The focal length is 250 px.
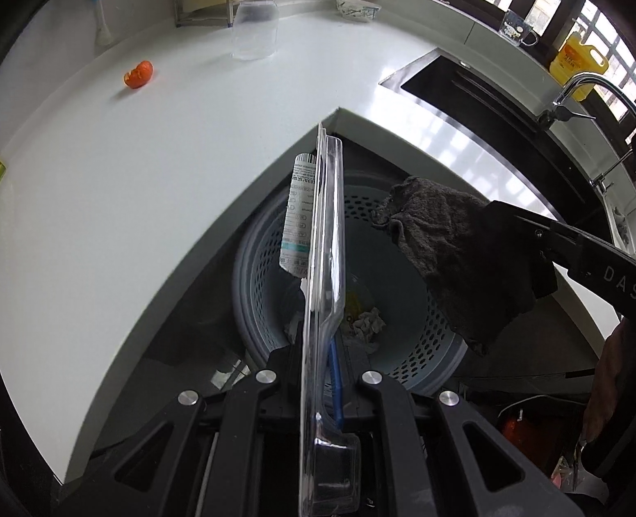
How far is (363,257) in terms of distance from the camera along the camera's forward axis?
432 millimetres

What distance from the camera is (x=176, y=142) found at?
189 mm

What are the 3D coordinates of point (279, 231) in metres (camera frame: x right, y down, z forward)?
(-0.044, -0.032, 0.289)

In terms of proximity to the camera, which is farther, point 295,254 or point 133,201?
point 133,201

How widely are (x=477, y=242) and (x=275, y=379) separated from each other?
13.0cm

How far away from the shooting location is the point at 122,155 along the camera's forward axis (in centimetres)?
17.9

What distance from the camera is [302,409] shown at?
0.066m

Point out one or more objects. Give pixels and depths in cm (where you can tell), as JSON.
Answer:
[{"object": "clear plastic blister pack", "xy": [324, 257]}, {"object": "cloth", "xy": [454, 253], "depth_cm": 13.5}, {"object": "grey perforated trash basket", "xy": [437, 347], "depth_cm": 26.0}]

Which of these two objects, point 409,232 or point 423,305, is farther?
point 423,305

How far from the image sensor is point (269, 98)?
0.225 m

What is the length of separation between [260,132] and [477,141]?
26.5 cm

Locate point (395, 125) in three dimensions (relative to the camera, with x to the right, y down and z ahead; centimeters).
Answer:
(8.2, -14.1, 23.1)

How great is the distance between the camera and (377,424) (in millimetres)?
60

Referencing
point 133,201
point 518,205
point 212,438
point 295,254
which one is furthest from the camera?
point 518,205

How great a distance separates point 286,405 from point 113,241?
0.179m

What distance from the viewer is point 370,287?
18.61 inches

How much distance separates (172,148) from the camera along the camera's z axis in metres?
0.186

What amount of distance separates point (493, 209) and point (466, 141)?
7.44 inches
